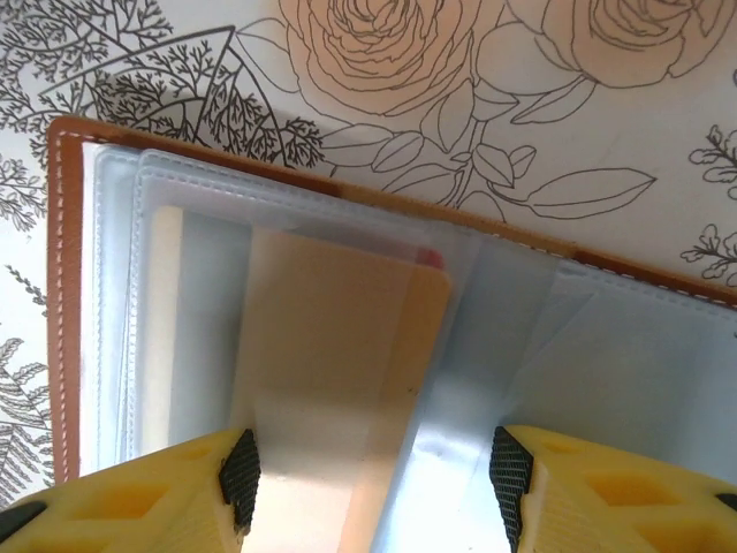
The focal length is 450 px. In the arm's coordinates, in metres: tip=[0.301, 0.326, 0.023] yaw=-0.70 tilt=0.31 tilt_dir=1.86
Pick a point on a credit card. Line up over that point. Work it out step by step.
Credit card: pixel (334, 346)
Where the gripper would land: (377, 447)
Gap right in the image ≈ -0.007 m
Gap up in the image ≈ 0.024 m
Image right, in the arm's axes = (cos(yaw), sin(yaw)) = (cos(-0.70), sin(-0.70)) = (0.765, -0.644)
Image up, in the arm's axes = (-sin(yaw), cos(yaw)) = (0.644, 0.765)
Move = gap right · image right + gap up · image up = -0.007 · (0.765, -0.644) + 0.024 · (0.644, 0.765) = (0.010, 0.023) m
Target = tip + move = (0.301, 0.326) + (0.010, 0.023) = (0.311, 0.349) m
Length of the move = √(0.010² + 0.023²) = 0.025 m
Lined up to begin with (within 0.02 m)? 0.025 ≥ 0.02, so no
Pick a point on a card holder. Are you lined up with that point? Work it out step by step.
Card holder: pixel (70, 288)
Where the gripper would land: (377, 447)
Gap right in the image ≈ -0.067 m
Gap up in the image ≈ 0.031 m
Image right, in the arm's axes = (cos(yaw), sin(yaw)) = (cos(-0.70), sin(-0.70)) = (0.765, -0.644)
Image up, in the arm's axes = (-sin(yaw), cos(yaw)) = (0.644, 0.765)
Move = gap right · image right + gap up · image up = -0.067 · (0.765, -0.644) + 0.031 · (0.644, 0.765) = (-0.031, 0.067) m
Target = tip + move = (0.301, 0.326) + (-0.031, 0.067) = (0.270, 0.393) m
Length of the move = √((-0.031)² + 0.067²) = 0.074 m
Lined up (within 0.02 m)? 0.074 ≥ 0.02, so no
